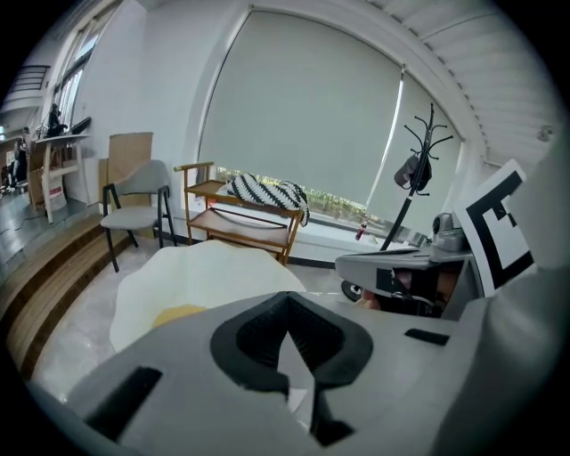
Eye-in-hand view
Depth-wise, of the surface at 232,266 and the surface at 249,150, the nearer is the surface at 232,266.
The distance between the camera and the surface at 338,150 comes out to 1066 millimeters.
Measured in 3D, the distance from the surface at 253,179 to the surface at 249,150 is 552 millimeters.
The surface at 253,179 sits 672 millimeters from the camera.
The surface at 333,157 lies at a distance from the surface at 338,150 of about 77 millimeters.
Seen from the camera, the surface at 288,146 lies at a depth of 1034 millimeters.
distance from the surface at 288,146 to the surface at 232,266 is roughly 1016 millimeters
